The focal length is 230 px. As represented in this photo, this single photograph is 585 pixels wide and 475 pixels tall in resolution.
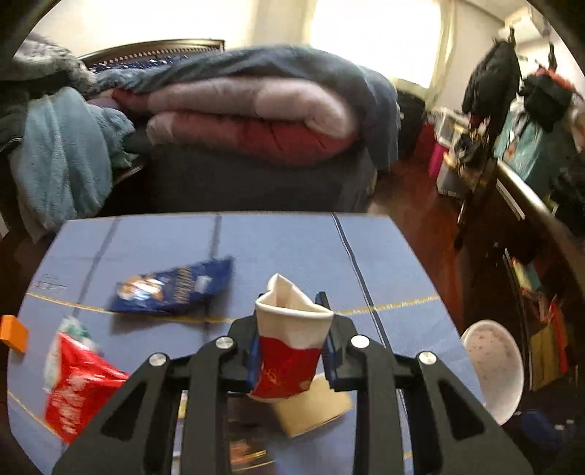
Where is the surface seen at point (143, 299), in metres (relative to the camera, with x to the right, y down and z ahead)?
(-0.143, 0.054, 0.174)

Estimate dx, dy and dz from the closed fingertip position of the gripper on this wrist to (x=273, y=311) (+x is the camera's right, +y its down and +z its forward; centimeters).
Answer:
(-0.7, -0.9, -5.0)

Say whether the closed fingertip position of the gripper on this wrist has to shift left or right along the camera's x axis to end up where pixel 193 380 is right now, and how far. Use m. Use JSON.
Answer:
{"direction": "left", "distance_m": 0.030}

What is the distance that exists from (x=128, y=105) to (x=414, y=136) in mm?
2572

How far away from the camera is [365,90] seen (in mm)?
289

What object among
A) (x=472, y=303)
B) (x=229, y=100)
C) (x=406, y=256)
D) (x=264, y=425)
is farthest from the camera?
(x=472, y=303)

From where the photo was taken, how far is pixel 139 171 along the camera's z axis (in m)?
0.524

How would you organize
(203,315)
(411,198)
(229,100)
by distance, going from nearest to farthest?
(203,315), (229,100), (411,198)

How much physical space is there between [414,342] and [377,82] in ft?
1.270

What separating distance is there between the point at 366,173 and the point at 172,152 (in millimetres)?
483

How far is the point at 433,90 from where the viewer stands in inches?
70.68

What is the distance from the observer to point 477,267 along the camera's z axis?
2.638 ft

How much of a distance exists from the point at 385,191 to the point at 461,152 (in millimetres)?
706

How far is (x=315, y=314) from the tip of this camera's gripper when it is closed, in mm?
49

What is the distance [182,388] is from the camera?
0.203 feet

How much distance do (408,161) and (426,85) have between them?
1.057 m

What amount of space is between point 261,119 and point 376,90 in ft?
0.716

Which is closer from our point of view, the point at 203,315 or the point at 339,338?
the point at 339,338

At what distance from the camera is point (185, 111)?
0.434 m

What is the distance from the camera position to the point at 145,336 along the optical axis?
0.527ft

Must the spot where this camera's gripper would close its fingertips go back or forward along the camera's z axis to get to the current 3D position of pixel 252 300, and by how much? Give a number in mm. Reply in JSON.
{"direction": "forward", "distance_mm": 79}

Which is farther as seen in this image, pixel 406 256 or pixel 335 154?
pixel 335 154

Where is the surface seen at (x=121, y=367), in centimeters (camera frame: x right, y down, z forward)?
(-15.2, 11.0, 13.2)

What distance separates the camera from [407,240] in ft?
3.752

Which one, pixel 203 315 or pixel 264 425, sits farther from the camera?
pixel 203 315

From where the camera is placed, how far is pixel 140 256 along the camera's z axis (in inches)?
8.82

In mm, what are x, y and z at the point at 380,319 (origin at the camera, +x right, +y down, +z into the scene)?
(90, 78, 209)
